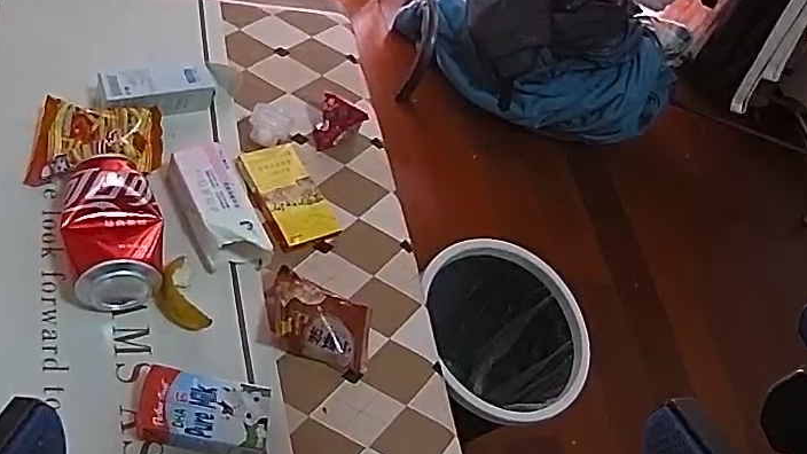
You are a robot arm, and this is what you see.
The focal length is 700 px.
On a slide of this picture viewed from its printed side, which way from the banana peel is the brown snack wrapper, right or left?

right

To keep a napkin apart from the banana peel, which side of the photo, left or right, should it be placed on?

right

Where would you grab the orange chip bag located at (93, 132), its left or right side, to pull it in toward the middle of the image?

right

